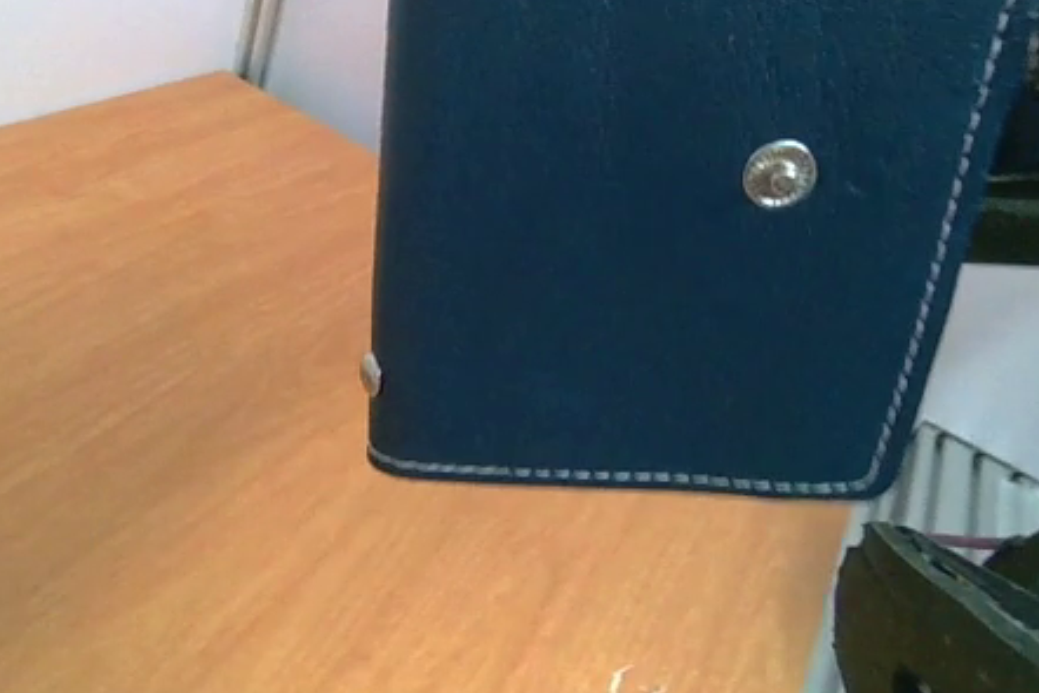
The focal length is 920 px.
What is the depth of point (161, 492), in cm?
49.2
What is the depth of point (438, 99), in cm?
11.8
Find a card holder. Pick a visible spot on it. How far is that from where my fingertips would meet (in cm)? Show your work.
Where the fingertips would meet: pixel (407, 575), depth: about 9.5 cm
Card holder: pixel (692, 116), depth: about 11.5 cm
Forward = object depth - fingertip depth = 11.5 - 9.5 = 2.0 cm
Right of the fingertips: about 3.6 cm
Down from the fingertips: about -5.0 cm
Straight-line distance = sqrt(forward^2 + right^2 + down^2) = sqrt(2.0^2 + 3.6^2 + (-5.0)^2) = 6.5 cm
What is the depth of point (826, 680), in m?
0.506
